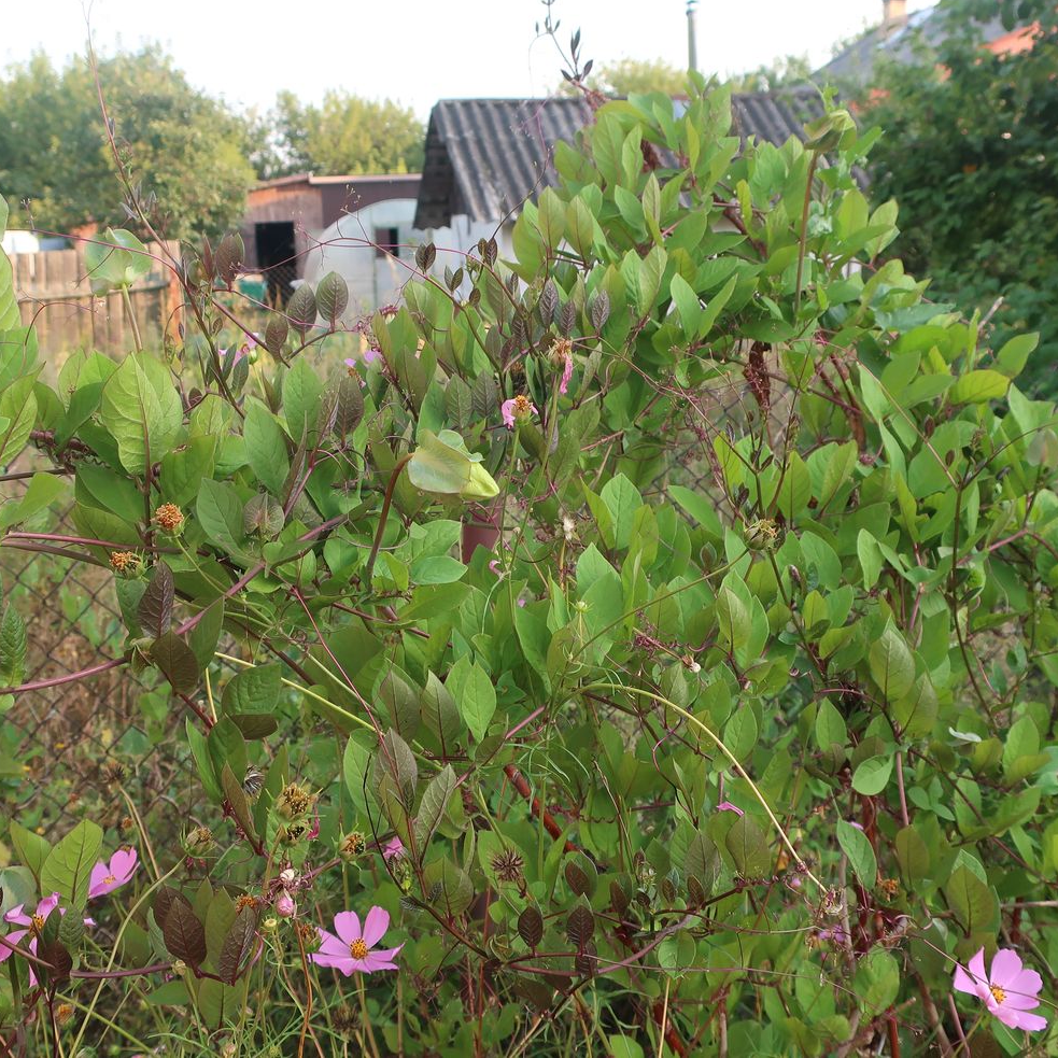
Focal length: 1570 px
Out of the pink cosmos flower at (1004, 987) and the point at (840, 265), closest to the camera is the pink cosmos flower at (1004, 987).
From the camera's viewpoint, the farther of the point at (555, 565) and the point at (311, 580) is the point at (555, 565).
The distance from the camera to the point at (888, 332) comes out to 132.5 cm.
